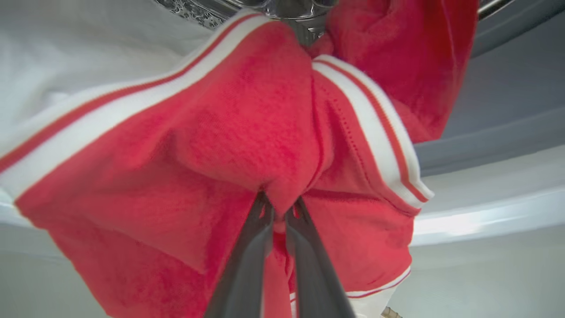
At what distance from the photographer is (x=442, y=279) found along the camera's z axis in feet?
1.431
